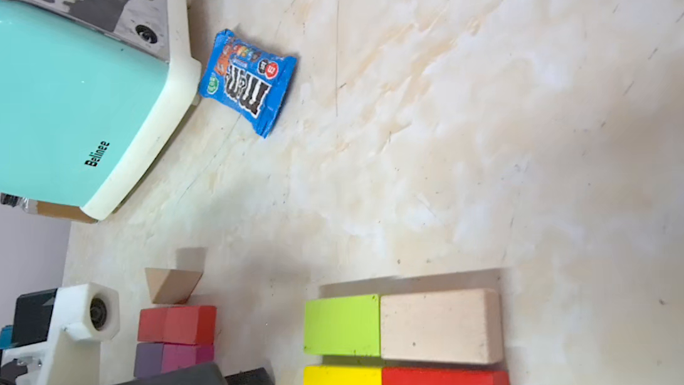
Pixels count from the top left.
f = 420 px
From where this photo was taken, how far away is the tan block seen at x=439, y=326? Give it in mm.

197 millimeters.

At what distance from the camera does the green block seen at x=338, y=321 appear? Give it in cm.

23.9 centimeters.

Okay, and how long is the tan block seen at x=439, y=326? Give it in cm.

6.0 centimeters.

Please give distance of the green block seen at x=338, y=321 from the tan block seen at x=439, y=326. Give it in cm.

6.6 centimeters.

